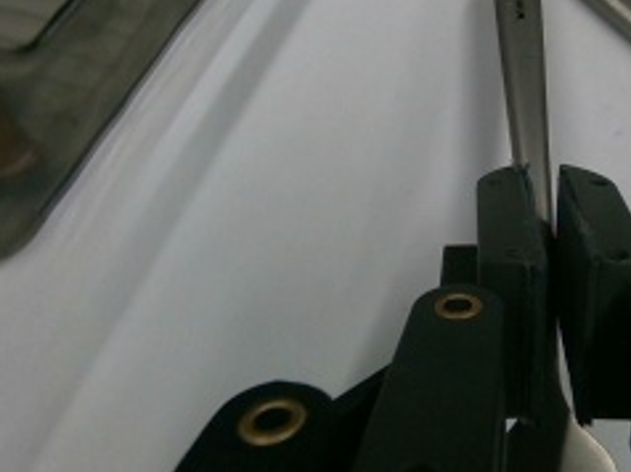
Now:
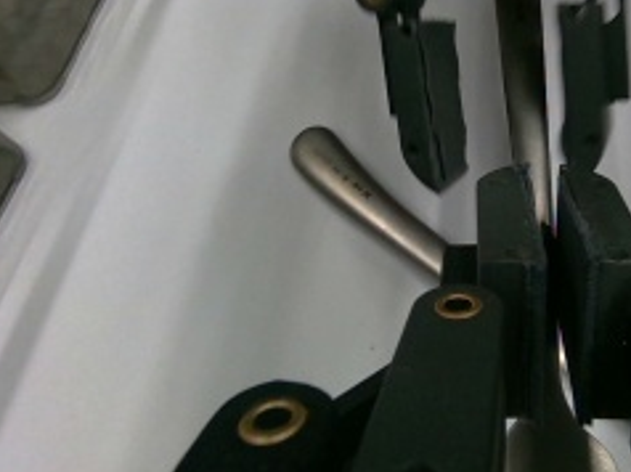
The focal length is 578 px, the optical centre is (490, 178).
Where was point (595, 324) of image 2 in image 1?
on the gripper
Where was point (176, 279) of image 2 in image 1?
[417, 27]
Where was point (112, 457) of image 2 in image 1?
[347, 160]
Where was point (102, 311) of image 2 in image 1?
[342, 37]
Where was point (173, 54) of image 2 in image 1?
out of view
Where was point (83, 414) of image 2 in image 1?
[320, 118]
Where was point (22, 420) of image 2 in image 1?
[263, 109]
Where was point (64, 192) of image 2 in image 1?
out of view
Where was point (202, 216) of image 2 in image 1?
out of view
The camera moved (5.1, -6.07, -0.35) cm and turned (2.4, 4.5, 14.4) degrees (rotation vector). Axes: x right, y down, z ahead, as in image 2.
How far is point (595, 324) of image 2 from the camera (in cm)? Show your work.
In image 1: it moves with the camera, so can't triangulate
Depth by eye ≈ 7.8 cm
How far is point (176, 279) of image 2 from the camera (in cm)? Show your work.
In image 1: (417, 27)
Lens distortion: small
Corrected for the turn = (417, 27) rotated by (-2.4, -4.5, -14.4) degrees = (339, 79)
Shift in y = 79 − 279 = -200 px
Pixels from centre = 79 − 178 = -99 px
Depth = (focal length × move down − pixels from centre × move ahead) / shift = (578 × (-6.07) − (-99) × (-0.35)) / (-200) = (-3508.46 − 34.65) / (-200) = -3543.11 / (-200) = 17.7 cm
